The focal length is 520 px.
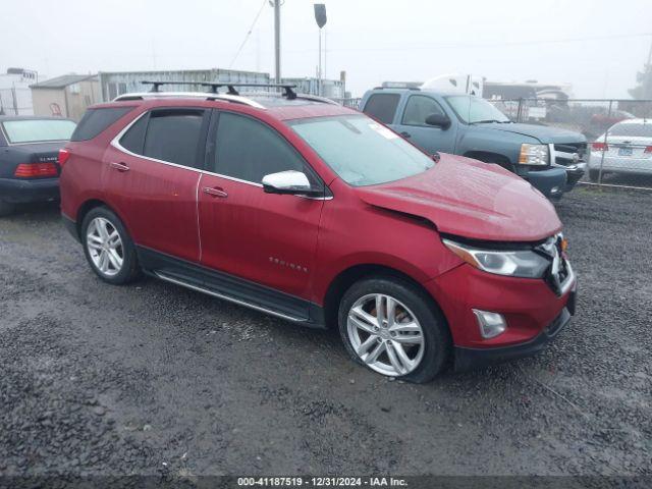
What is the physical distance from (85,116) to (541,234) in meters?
4.34

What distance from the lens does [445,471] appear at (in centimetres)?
264

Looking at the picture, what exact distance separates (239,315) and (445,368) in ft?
5.84

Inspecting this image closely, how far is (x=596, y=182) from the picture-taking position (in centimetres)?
1074

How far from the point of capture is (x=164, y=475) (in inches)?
102

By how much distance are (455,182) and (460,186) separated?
0.34ft

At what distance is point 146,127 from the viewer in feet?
14.7

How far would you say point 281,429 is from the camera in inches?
116

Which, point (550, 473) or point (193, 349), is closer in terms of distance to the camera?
point (550, 473)

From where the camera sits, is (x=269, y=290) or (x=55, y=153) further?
(x=55, y=153)

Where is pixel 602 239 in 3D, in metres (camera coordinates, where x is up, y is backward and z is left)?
(0.06, -6.63, -3.51)

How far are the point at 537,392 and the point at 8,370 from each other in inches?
136

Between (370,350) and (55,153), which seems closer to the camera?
(370,350)

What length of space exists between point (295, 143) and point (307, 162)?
7.1 inches

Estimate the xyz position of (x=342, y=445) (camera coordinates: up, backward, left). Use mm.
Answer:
(-1079, -2807, -90)

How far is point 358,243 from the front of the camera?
3.23 m

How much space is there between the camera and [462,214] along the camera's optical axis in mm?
3061

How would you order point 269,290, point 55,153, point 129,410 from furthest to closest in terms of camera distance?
point 55,153
point 269,290
point 129,410

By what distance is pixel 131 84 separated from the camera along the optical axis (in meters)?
19.1

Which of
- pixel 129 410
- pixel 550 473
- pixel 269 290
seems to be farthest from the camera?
pixel 269 290

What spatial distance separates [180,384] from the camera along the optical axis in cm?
336

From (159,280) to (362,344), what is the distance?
249 centimetres

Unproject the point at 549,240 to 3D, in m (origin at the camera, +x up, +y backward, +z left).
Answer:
(0.02, -3.24, -1.39)
